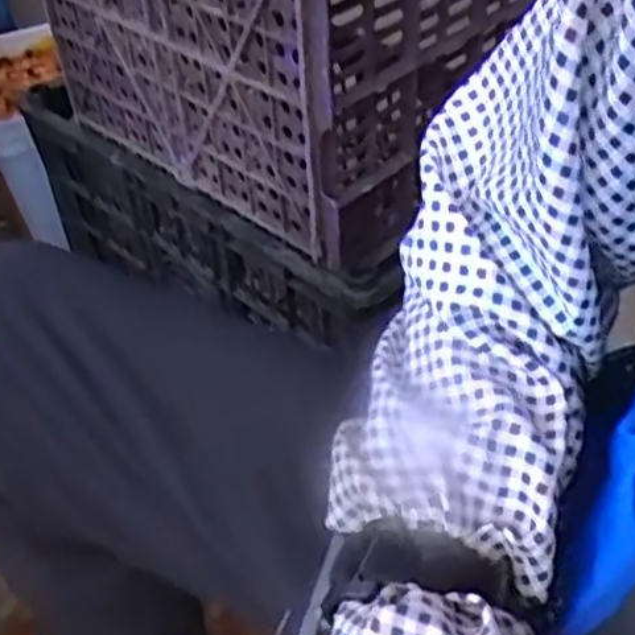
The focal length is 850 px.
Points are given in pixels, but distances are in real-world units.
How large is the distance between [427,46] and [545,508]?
42.7cm

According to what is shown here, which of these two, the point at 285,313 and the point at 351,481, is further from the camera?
the point at 285,313

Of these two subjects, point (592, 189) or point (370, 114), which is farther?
point (370, 114)

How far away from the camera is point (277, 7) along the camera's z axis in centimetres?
55.9

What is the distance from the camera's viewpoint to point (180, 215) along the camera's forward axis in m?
0.795

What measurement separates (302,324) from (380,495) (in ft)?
1.377

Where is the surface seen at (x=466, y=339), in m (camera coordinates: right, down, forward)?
(0.060, 0.009, 0.339)

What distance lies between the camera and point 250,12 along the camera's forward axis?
0.569 meters

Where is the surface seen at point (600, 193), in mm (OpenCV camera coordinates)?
(103, -45, 301)

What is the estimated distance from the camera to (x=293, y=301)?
732mm

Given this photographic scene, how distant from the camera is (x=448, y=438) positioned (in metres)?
0.319

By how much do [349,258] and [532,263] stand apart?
352 mm

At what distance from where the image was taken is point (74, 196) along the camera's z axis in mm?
921

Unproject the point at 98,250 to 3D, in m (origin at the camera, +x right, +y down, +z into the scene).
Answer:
(-0.246, -0.077, 0.973)

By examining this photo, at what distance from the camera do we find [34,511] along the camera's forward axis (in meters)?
0.444

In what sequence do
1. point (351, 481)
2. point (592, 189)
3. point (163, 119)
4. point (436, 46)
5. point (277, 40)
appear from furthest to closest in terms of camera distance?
1. point (163, 119)
2. point (436, 46)
3. point (277, 40)
4. point (351, 481)
5. point (592, 189)

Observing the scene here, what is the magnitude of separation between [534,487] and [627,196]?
0.112 metres

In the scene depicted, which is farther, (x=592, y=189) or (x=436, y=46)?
(x=436, y=46)

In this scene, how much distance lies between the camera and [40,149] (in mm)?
890

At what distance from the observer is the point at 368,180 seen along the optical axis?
66.2cm

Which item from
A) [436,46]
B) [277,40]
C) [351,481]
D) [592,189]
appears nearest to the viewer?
[592,189]

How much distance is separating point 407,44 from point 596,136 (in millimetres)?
358

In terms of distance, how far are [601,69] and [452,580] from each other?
8.36 inches
